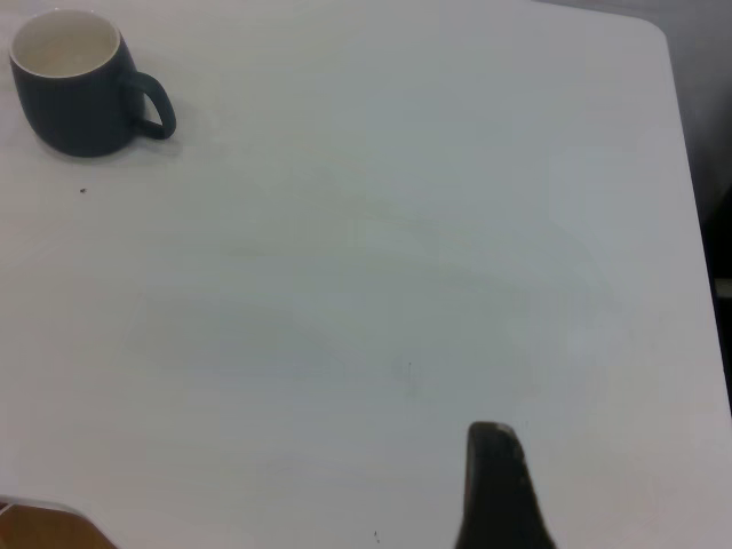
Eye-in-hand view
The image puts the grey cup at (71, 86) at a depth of 51.7 cm.
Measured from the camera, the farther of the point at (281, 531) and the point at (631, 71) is the point at (631, 71).
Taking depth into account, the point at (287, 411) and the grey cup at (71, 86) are 28.6 cm apart.
